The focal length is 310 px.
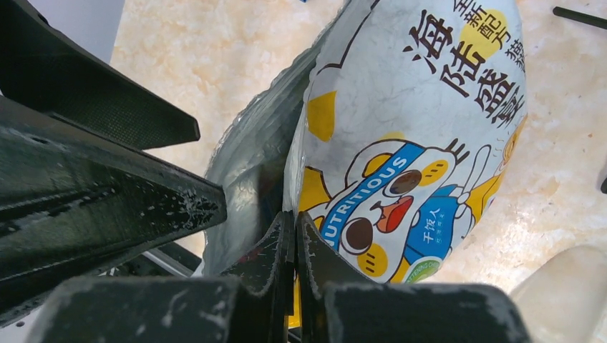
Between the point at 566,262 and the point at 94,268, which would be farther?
the point at 566,262

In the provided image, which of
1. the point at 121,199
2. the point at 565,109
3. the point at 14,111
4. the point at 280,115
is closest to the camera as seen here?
the point at 14,111

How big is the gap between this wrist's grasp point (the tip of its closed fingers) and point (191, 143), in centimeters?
38.0

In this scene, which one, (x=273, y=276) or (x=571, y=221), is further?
(x=571, y=221)

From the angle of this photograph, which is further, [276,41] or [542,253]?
[276,41]

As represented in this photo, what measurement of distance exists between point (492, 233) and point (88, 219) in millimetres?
375

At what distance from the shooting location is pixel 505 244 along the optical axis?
13.28 inches

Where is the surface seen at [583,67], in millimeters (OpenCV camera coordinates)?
(282, -107, 309)

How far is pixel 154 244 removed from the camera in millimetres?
100

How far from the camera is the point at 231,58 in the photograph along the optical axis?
45.2 cm

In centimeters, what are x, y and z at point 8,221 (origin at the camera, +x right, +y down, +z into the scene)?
(-7.3, 1.2, 7.6)

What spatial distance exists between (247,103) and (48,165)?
1.254 feet

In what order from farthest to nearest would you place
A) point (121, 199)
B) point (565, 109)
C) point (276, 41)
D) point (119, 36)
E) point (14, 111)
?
1. point (119, 36)
2. point (276, 41)
3. point (565, 109)
4. point (121, 199)
5. point (14, 111)

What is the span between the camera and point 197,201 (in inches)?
3.96

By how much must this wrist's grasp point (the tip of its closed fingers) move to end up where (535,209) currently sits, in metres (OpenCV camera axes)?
(0.251, 0.017, 0.177)

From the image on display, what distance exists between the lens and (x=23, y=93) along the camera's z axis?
0.432 ft

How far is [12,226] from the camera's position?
7.7 centimetres

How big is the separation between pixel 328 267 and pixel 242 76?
412 mm

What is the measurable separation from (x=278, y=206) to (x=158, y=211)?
5.9 cm

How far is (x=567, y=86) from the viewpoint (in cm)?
31.3

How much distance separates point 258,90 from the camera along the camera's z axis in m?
0.438

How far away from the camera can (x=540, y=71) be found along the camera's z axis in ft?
1.053

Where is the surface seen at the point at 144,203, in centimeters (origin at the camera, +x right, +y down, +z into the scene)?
(-4.8, 0.9, 9.3)

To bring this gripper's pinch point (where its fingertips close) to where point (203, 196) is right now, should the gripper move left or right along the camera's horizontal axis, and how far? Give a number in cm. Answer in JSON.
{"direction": "left", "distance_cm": 2.9}

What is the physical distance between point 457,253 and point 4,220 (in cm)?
38.3

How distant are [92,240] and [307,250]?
6.3cm

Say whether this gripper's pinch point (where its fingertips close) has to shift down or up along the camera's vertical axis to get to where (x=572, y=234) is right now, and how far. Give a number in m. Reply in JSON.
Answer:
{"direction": "down", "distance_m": 0.042}
